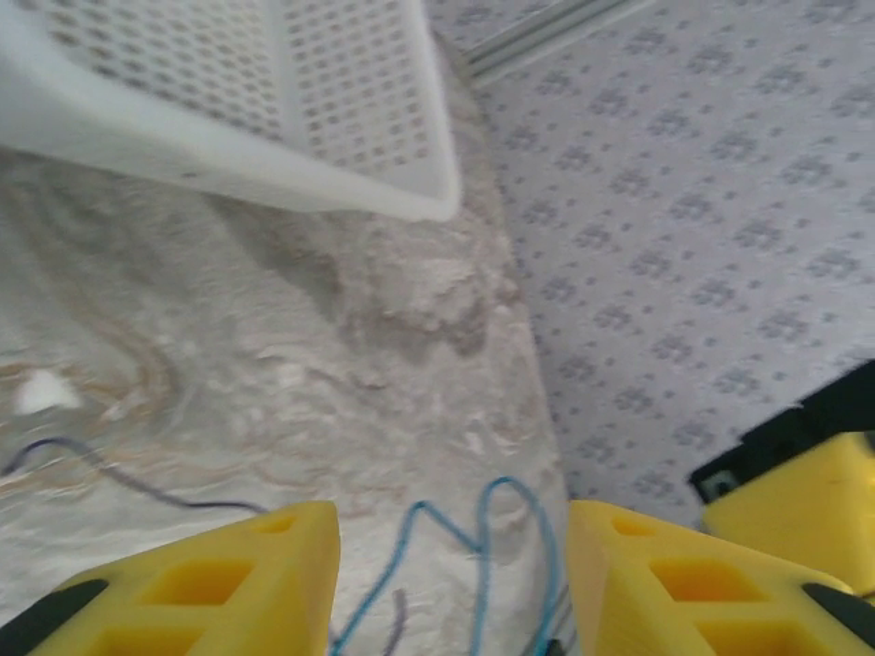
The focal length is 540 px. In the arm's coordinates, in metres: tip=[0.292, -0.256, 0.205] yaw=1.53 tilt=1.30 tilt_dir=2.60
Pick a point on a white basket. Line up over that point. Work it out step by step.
White basket: pixel (305, 105)
Spot straight below the gripper: left of the picture
Error right in the picture ≈ 0.063 m
Error up in the picture ≈ 0.304 m
Picture right, in the arm's axes = (cos(yaw), sin(yaw)) = (cos(1.53), sin(1.53)) = (0.041, 0.999)
Picture up, in the arm's axes = (-sin(yaw), cos(yaw)) = (-0.999, 0.041)
Move = error right × picture right + error up × picture up = 0.063 × (0.041, 0.999) + 0.304 × (-0.999, 0.041) = (-0.301, 0.075) m
New position = tip + move = (0.292, -0.256) + (-0.301, 0.075) = (-0.009, -0.181) m
Distance to move = √((-0.301)² + 0.075²) = 0.310 m
Lined up already (within 0.02 m)? 0.310 ≥ 0.02, so no
